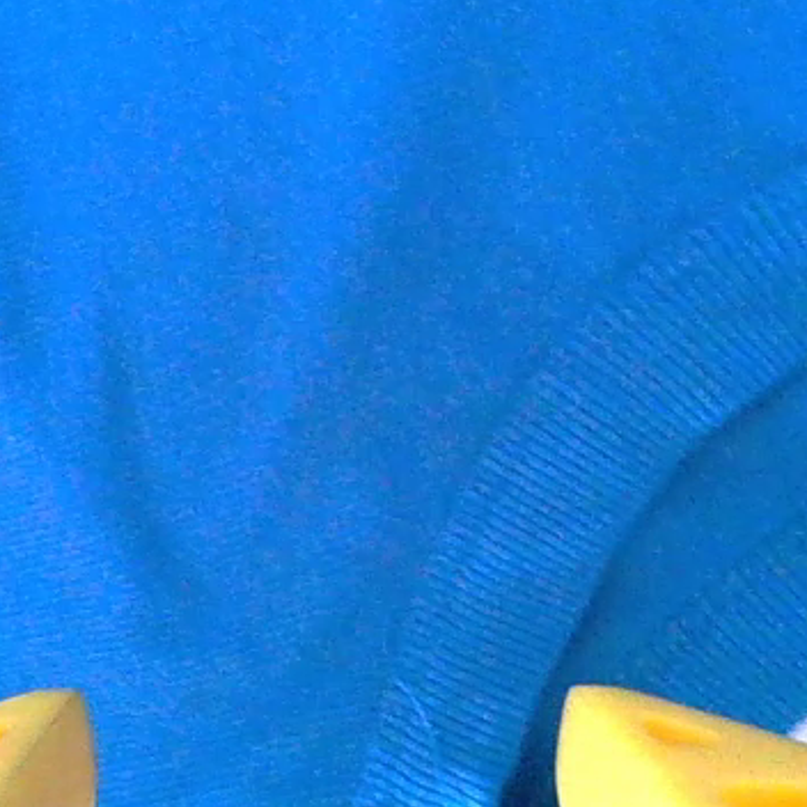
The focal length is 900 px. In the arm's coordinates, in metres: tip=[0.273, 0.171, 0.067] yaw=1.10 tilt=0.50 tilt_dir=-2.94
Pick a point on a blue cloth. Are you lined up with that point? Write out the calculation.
Blue cloth: pixel (310, 303)
Going straight down, the gripper lands at: (429, 596)
Gap right in the picture ~ -0.019 m
Gap up in the picture ~ 0.046 m
Picture right, in the arm's axes = (cos(yaw), sin(yaw)) = (cos(1.10), sin(1.10)) = (0.454, 0.891)
Picture up, in the arm's axes = (-sin(yaw), cos(yaw)) = (-0.891, 0.454)
Move = gap right * picture right + gap up * picture up = -0.019 * (0.454, 0.891) + 0.046 * (-0.891, 0.454) = (-0.050, 0.004) m
Goal = tip + move = (0.273, 0.171) + (-0.050, 0.004) = (0.223, 0.175) m
Length of the move = sqrt((-0.050)**2 + 0.004**2) = 0.050 m
Lined up (within 0.02 m)? 0.050 >= 0.02, so no
